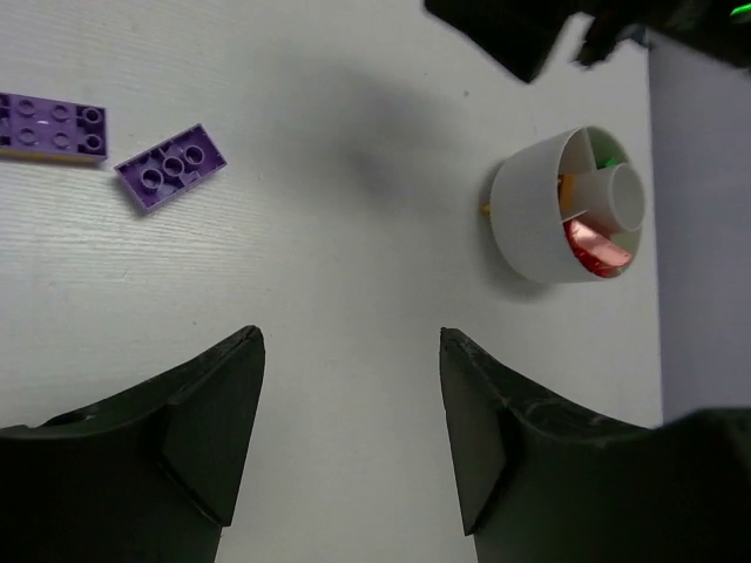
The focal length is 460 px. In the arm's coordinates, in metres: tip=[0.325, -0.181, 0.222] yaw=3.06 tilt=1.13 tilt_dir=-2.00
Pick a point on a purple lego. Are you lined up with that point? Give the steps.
Purple lego: pixel (51, 129)
Going straight down, the gripper lands at: (187, 343)
Gap right in the image ≈ -0.088 m
Gap up in the image ≈ 0.121 m
Image right, in the arm's axes = (cos(yaw), sin(yaw)) = (cos(3.06), sin(3.06)) = (-0.997, 0.082)
Image up, in the arm's axes = (-sin(yaw), cos(yaw)) = (-0.082, -0.997)
Move = gap right × image right + gap up × image up = -0.088 × (-0.997, 0.082) + 0.121 × (-0.082, -0.997) = (0.078, -0.128) m
New position = tip + move = (0.325, -0.181) + (0.078, -0.128) = (0.403, -0.309) m
Length of the move = √(0.078² + (-0.128)²) = 0.150 m
Lined up (within 0.02 m)? 0.150 ≥ 0.02, so no
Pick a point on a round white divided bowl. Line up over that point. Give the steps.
Round white divided bowl: pixel (528, 222)
Going straight down, the gripper lands at: (187, 343)
Gap right in the image ≈ 0.273 m
Gap up in the image ≈ 0.111 m
Image right, in the arm's axes = (cos(yaw), sin(yaw)) = (cos(3.06), sin(3.06)) = (-0.997, 0.082)
Image up, in the arm's axes = (-sin(yaw), cos(yaw)) = (-0.082, -0.997)
Move = gap right × image right + gap up × image up = 0.273 × (-0.997, 0.082) + 0.111 × (-0.082, -0.997) = (-0.281, -0.088) m
New position = tip + move = (0.325, -0.181) + (-0.281, -0.088) = (0.044, -0.269) m
Length of the move = √((-0.281)² + (-0.088)²) = 0.294 m
Lined up to begin with (within 0.02 m)? 0.294 ≥ 0.02, so no
